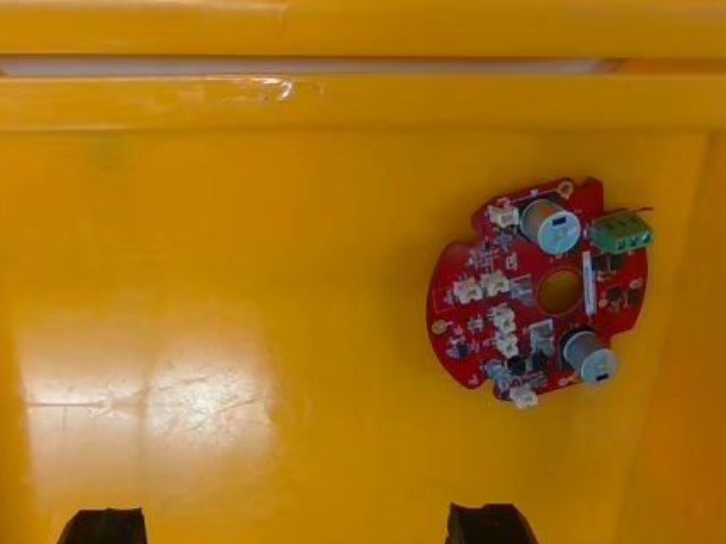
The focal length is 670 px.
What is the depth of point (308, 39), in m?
0.17
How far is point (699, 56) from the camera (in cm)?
17.1
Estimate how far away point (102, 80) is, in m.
0.17
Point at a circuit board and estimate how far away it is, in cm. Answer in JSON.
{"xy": [497, 306], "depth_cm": 25.4}
